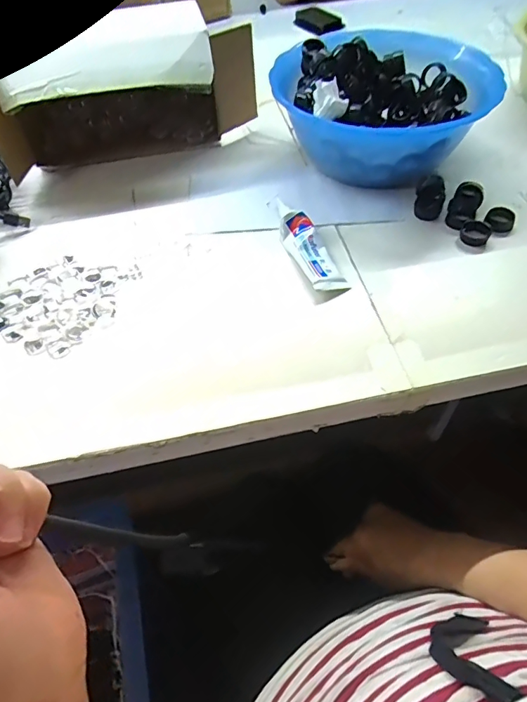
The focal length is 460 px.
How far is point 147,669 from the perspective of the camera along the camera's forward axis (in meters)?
0.484

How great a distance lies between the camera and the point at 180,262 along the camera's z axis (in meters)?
0.478

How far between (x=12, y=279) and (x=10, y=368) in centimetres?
11.2

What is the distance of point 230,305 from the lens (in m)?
0.448

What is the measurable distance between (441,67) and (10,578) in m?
0.654

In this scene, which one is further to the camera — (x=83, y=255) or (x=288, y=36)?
(x=288, y=36)

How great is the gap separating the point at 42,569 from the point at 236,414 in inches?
8.10

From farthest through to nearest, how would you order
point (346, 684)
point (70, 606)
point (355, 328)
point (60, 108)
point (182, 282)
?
point (60, 108) → point (182, 282) → point (355, 328) → point (346, 684) → point (70, 606)

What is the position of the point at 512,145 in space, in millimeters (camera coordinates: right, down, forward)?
(365, -301, 677)

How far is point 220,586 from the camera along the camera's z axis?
2.399ft

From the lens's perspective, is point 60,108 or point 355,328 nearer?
point 355,328

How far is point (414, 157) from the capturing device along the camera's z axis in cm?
49.2

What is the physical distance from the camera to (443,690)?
272 millimetres

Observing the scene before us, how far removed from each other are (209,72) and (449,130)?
26.6 centimetres

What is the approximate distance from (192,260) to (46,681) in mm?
380

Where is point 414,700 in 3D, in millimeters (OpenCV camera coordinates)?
(89, 207, 273)

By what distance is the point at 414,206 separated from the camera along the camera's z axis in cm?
49.5

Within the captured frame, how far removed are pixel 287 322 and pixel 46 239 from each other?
11.31 inches

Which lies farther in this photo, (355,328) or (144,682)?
(144,682)

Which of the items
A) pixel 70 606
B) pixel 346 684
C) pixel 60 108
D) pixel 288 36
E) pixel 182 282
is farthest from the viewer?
pixel 288 36

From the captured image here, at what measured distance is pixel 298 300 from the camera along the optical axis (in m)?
0.438

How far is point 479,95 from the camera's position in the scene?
50.3 centimetres

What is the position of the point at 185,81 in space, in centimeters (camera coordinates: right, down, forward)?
(-8.6, -29.5, 50.5)
